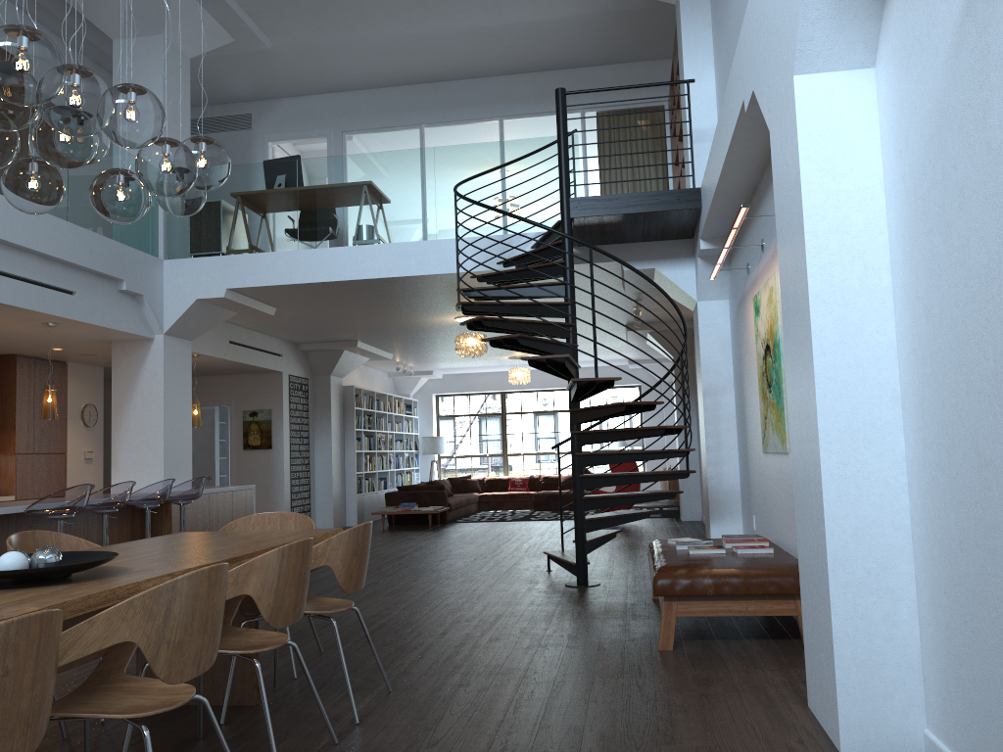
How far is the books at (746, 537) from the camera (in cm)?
612.2
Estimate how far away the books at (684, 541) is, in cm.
614.1
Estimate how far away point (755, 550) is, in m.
5.465
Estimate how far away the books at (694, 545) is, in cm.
581.9
